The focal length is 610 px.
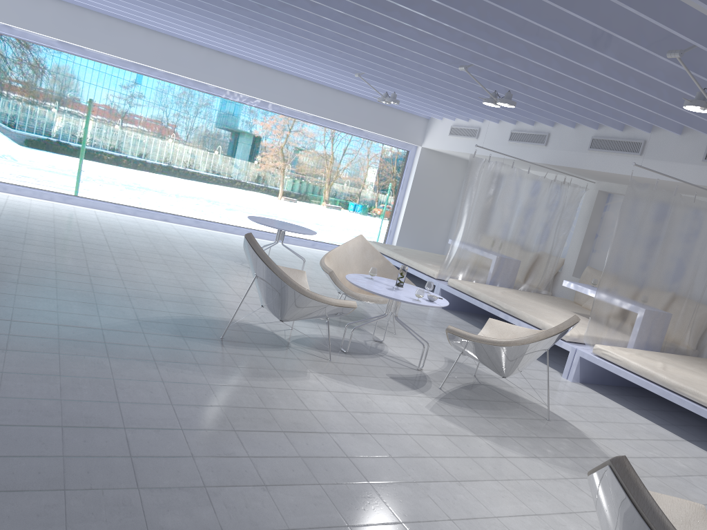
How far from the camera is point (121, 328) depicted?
3901mm

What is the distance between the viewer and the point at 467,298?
6.87 meters

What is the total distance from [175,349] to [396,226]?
273 inches

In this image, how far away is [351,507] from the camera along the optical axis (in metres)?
2.50

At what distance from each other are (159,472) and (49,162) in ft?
27.2

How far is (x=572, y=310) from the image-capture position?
705 cm

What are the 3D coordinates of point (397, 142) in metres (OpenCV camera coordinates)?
(0.72, -2.00, 10.00)

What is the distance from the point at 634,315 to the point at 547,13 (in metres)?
3.17

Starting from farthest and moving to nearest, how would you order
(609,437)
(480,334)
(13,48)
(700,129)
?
(13,48)
(700,129)
(480,334)
(609,437)

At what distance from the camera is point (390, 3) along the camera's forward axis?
4.37 meters

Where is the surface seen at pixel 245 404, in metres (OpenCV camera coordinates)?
(-0.57, 0.74, 3.24)

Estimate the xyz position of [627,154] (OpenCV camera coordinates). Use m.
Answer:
(2.92, -1.17, 6.52)

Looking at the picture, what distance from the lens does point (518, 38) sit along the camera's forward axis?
4119 mm

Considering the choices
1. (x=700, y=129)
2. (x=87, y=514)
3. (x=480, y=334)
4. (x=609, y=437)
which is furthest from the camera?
(x=700, y=129)

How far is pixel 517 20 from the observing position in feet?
13.3

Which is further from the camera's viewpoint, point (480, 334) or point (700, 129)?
point (700, 129)

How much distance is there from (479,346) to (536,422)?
0.65 m

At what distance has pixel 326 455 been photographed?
2.90 meters

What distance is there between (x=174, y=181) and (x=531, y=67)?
6825 mm

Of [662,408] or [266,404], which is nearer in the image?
[266,404]

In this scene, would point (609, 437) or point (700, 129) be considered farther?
point (700, 129)

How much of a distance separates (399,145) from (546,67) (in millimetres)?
5001

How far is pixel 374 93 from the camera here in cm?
867
